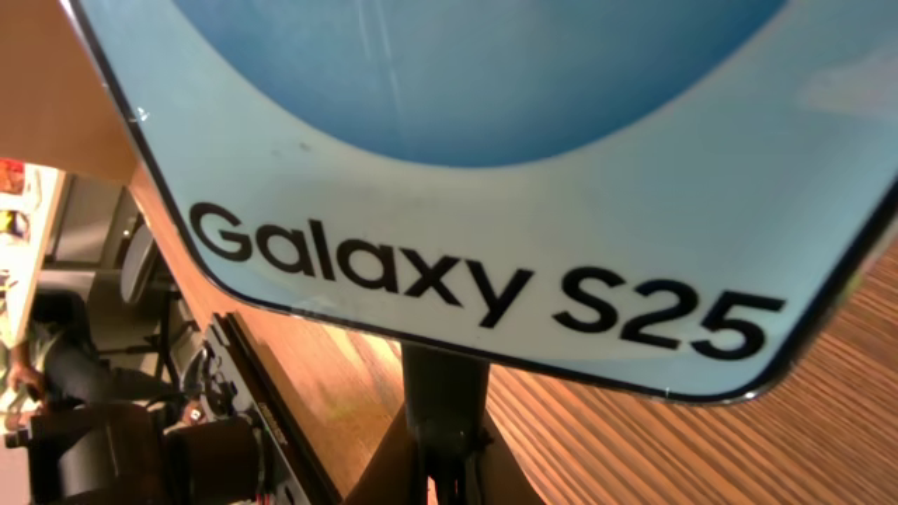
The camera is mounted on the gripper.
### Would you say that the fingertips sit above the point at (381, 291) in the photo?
no

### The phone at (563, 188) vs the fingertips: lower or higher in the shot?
higher

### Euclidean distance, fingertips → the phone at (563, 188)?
71 mm

